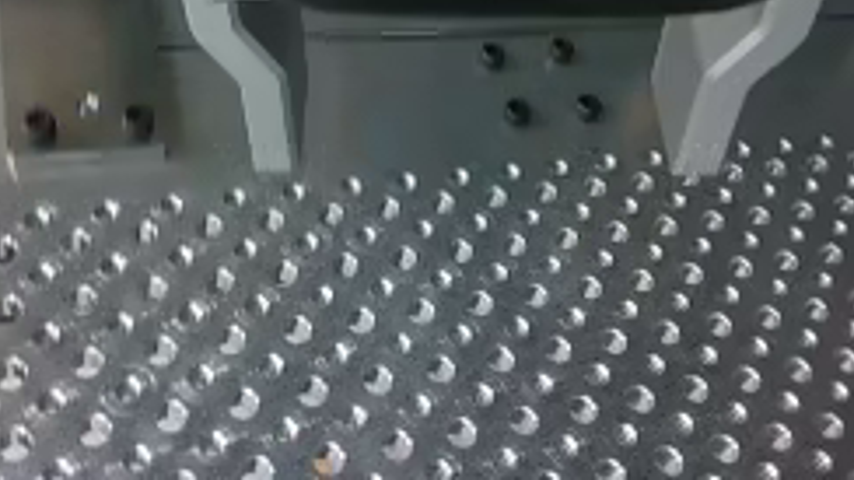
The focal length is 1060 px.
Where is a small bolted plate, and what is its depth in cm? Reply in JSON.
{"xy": [75, 61], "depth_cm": 36.5}
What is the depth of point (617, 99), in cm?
41.9
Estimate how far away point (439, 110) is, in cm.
39.4
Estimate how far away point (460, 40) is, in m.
0.42
